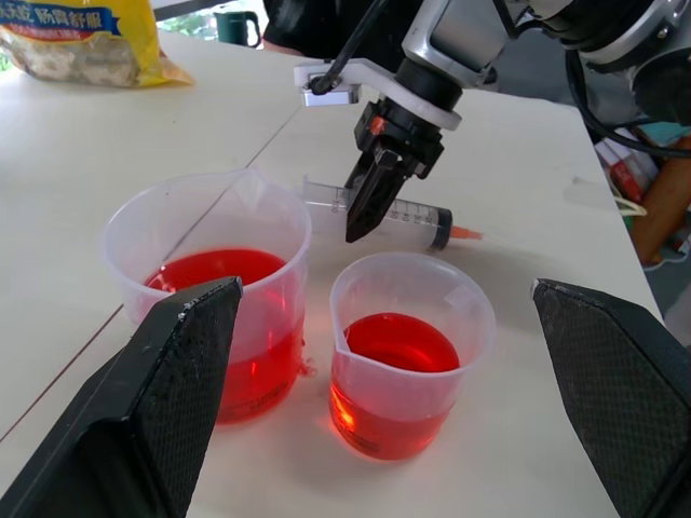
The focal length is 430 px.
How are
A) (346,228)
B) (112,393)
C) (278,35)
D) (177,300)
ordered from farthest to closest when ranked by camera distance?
(278,35), (346,228), (177,300), (112,393)

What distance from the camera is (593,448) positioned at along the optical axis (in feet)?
0.250

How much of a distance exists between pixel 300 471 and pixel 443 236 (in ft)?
0.658

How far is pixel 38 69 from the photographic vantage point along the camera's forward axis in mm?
493

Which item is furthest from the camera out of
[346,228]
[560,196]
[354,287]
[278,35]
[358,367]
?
[278,35]

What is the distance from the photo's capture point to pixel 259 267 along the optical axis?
24.3cm

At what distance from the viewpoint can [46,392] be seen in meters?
0.239

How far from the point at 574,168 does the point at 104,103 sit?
55.8cm

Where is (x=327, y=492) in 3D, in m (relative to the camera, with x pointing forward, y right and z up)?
(0.218, -0.008, -0.119)

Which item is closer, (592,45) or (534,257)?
(592,45)

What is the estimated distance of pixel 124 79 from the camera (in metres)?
0.509

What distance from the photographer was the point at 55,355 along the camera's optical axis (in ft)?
0.840

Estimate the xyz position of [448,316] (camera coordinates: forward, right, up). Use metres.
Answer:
(0.229, 0.056, -0.029)

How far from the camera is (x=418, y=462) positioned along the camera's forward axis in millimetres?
233

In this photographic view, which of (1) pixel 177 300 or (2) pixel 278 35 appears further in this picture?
(2) pixel 278 35

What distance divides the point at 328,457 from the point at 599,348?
18.8 centimetres

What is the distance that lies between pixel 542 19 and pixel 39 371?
1.182ft

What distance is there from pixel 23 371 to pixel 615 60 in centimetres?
39.8

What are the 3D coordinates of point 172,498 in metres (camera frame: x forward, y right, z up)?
(0.064, -0.026, -0.036)

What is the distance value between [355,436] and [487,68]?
23.5 cm

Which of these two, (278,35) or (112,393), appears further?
(278,35)

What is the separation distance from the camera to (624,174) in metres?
1.270

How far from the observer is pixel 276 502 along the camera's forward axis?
21.3cm
